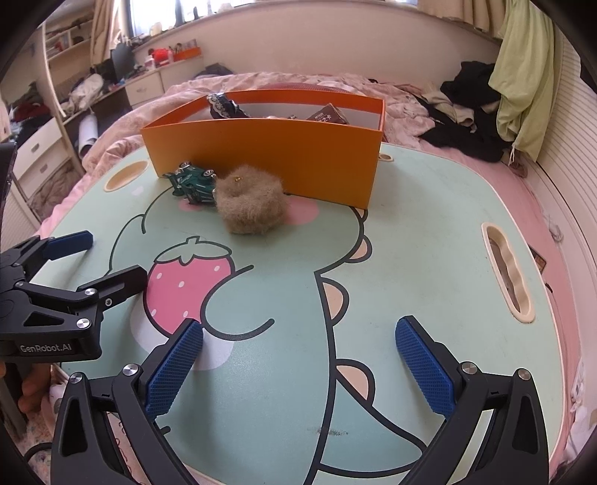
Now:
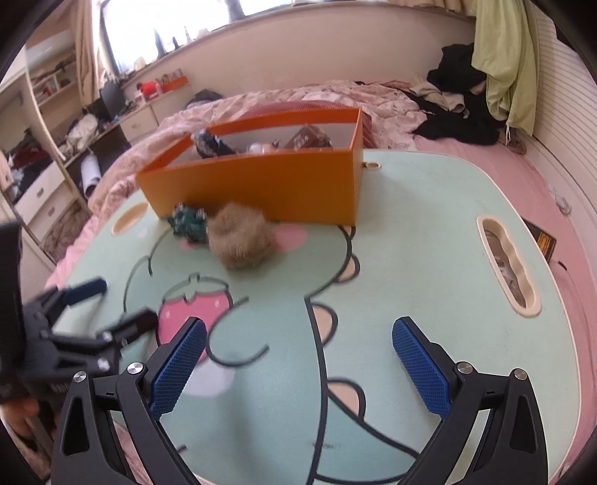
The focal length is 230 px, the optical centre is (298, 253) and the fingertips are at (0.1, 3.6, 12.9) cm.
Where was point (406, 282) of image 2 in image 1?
[416, 271]
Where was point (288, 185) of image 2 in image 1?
[309, 156]
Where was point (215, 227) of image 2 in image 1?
[225, 187]
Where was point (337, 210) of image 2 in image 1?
[354, 190]
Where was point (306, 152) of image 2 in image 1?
[334, 124]
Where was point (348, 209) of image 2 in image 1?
[366, 190]
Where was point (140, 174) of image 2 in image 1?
[146, 128]
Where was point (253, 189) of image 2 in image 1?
[270, 155]
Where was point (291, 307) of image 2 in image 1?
[299, 280]
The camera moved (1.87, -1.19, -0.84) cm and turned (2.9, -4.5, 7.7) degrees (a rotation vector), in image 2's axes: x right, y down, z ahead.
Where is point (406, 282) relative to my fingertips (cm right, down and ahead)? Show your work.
Same point in image 1: (416, 271)
Lens distortion: too large to triangulate
Estimated depth ≈ 14.0 cm
Right of the camera ≈ 7.1 cm
Down from the camera ≈ 1.9 cm
Offset = (right, down, depth) − fingertips = (7.1, 1.9, 14.0) − (0.1, 3.6, 12.9) = (7.0, -1.7, 1.1) cm
Between the fingers? no
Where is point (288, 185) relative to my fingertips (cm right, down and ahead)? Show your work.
Same point in image 1: (309, 156)
Lens distortion: small
Corrected for the turn = (309, 156) rotated by (-2.9, 4.5, -7.7) degrees = (315, 167)
Parallax in x = 315 − 288 = 27 px
Pixels from centre = 315 − 298 = 17 px
Depth = (focal length × move right − pixels from centre × move ahead) ÷ parallax = (230 × 1.87 − 17 × (-0.84)) ÷ 27 = (430.1 − (-14.28)) ÷ 27 = 444.38 ÷ 27 = 16.5 cm
Right of the camera ≈ -0.7 cm
Down from the camera ≈ -5.0 cm
Offset = (right, down, depth) − fingertips = (-0.7, -5.0, 16.5) − (0.1, 3.6, 12.9) = (-0.8, -8.6, 3.6) cm
Between the fingers? no
